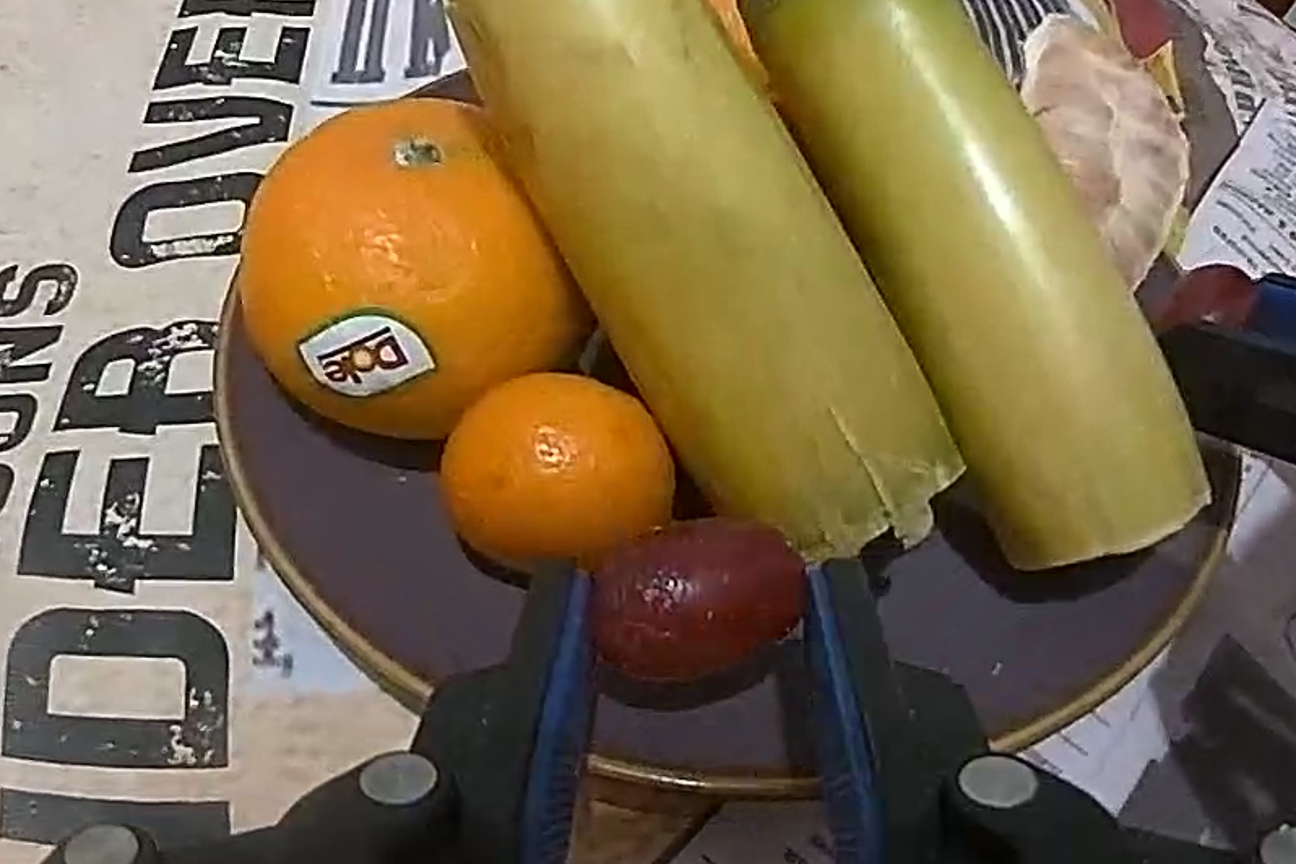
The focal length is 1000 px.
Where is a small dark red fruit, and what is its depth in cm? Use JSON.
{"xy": [691, 598], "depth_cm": 11.5}
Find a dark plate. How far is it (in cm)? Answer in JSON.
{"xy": [348, 510], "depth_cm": 15.0}
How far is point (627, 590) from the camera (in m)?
0.117
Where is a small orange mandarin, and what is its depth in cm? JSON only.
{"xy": [556, 466], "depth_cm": 13.8}
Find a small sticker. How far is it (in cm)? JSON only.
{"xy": [366, 349], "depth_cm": 14.1}
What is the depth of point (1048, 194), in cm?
15.1
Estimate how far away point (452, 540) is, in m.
0.155
